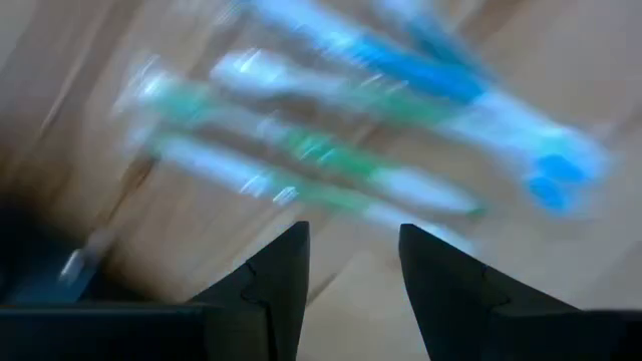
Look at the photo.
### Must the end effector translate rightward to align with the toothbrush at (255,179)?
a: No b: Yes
a

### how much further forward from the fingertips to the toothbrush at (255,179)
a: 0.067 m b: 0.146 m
a

